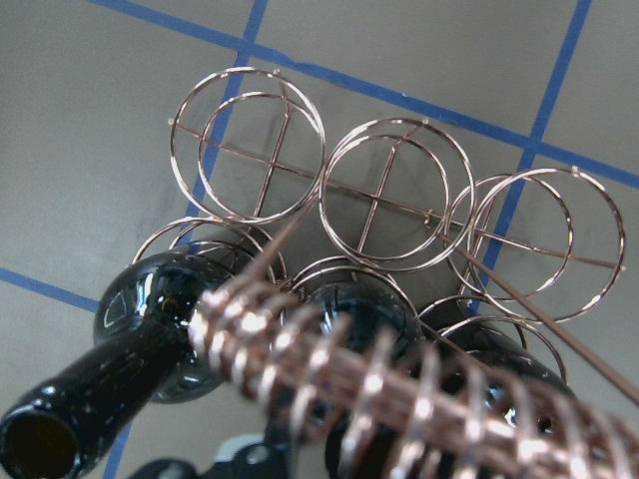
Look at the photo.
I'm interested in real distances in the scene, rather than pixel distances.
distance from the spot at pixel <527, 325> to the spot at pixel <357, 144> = 8 in
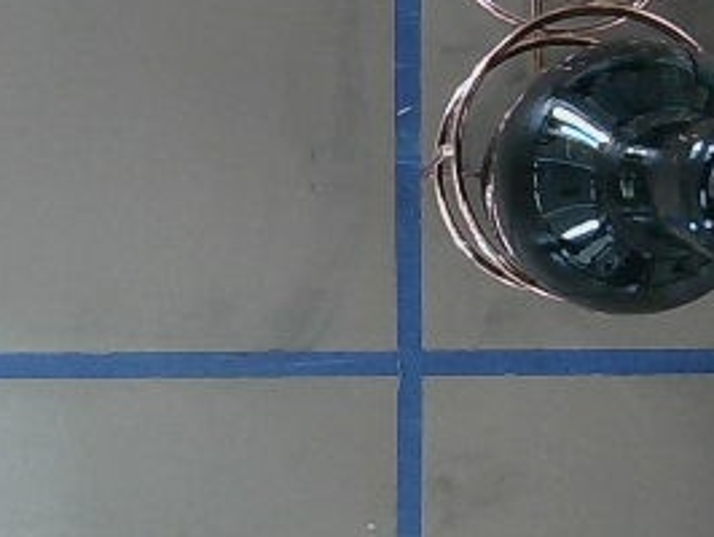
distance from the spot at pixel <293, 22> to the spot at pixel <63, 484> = 8 in
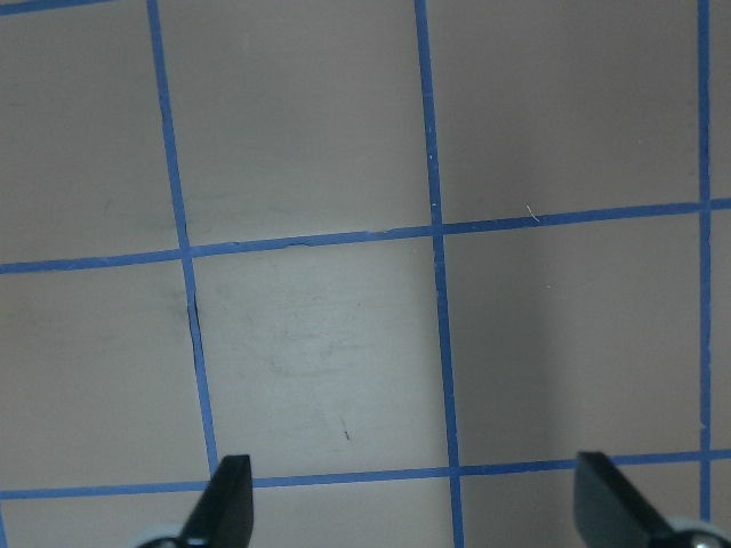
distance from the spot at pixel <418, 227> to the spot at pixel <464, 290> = 3 in
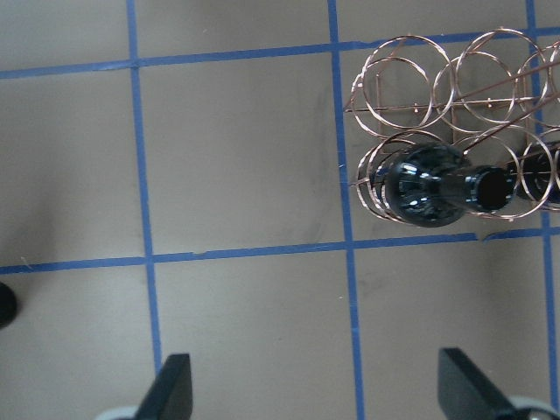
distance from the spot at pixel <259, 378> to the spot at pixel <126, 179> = 12 in
